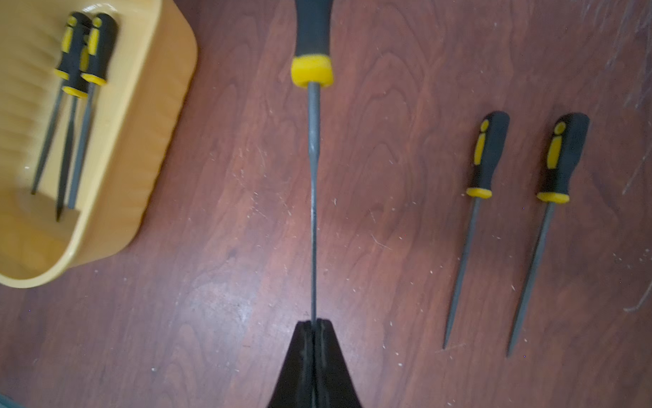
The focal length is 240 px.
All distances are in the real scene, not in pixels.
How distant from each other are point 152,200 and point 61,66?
153 mm

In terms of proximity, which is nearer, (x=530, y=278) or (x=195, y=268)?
(x=530, y=278)

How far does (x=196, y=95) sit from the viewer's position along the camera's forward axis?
219 mm

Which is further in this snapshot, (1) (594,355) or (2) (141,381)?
(2) (141,381)

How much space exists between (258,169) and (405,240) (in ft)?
0.456

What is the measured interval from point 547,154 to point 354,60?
0.171m

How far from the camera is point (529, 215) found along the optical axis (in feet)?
0.641

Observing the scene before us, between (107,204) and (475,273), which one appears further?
(475,273)

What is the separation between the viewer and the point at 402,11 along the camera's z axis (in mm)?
207

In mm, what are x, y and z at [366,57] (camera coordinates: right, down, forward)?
(35, -119, 208)

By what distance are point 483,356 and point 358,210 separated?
0.144 meters

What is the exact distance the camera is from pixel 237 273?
21.1 cm

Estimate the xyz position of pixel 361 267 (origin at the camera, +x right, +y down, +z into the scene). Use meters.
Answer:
(0.029, 0.049, 0.203)

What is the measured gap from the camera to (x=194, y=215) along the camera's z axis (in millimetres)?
216

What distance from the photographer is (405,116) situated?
0.670ft

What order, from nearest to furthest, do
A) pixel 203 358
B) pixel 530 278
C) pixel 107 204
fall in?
pixel 107 204, pixel 530 278, pixel 203 358

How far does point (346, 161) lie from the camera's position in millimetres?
207

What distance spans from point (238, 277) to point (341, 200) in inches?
4.39

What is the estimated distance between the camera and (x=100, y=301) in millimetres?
221

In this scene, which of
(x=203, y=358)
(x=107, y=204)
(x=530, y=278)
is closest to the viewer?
(x=107, y=204)

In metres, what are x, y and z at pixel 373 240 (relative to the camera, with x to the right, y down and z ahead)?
(0.039, 0.029, 0.203)

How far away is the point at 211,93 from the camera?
0.218 metres

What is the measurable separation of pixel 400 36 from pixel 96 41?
280 mm
